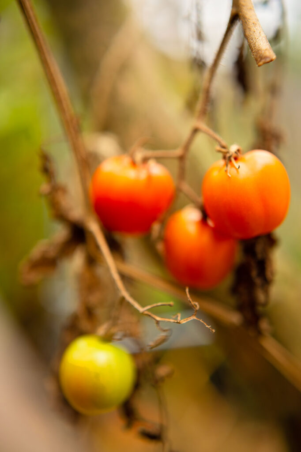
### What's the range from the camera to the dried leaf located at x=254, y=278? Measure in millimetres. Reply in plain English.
183 mm from the camera.

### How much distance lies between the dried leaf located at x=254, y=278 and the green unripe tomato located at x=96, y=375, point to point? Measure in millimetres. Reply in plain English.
They're about 71 mm apart.

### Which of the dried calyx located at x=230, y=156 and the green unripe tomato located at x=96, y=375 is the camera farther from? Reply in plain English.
The green unripe tomato lies farther out.

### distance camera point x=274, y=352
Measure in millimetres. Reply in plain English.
Looks like 210 mm.

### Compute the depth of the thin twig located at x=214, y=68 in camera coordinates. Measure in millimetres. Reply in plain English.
165 mm, roughly.

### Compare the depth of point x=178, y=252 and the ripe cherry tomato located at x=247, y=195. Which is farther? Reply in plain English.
That's point x=178, y=252.

